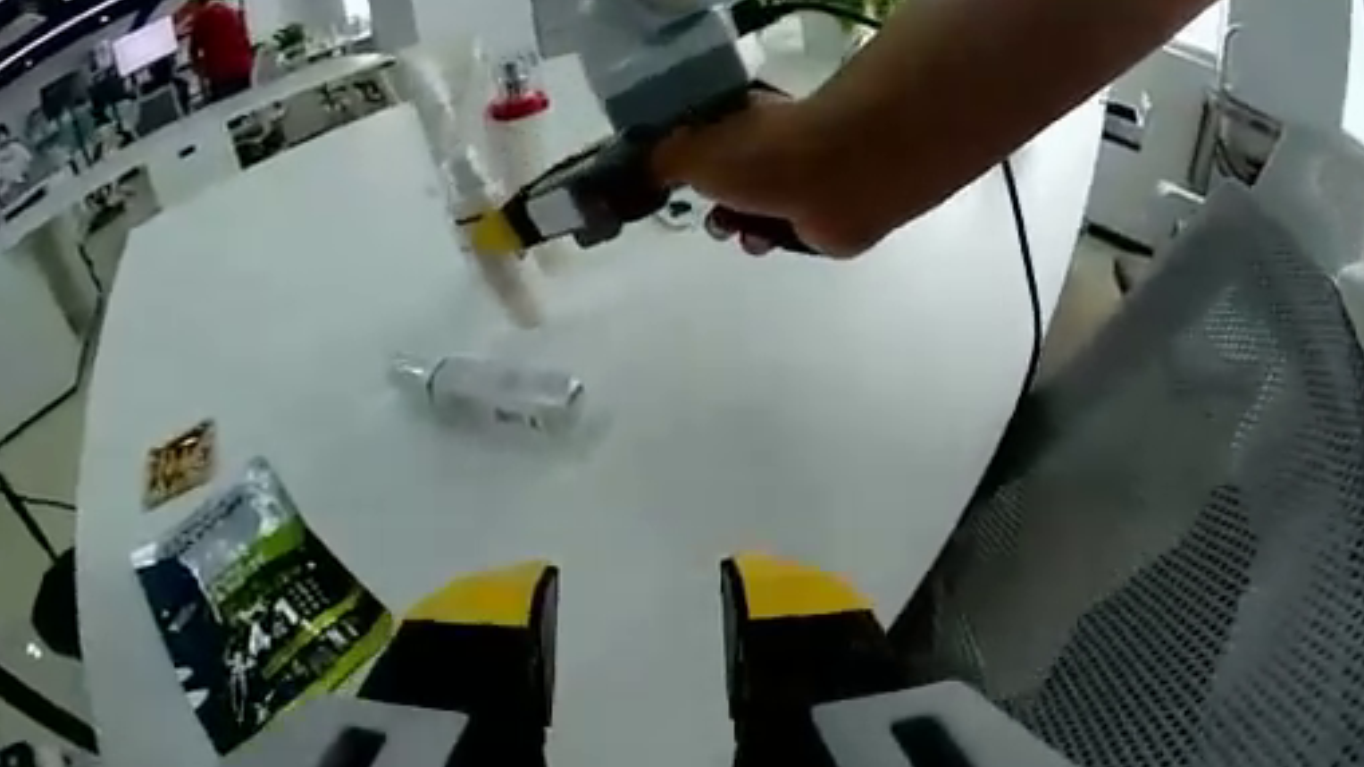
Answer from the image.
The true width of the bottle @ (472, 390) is 3.5 cm.
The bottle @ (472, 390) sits 28.6 cm from the camera.
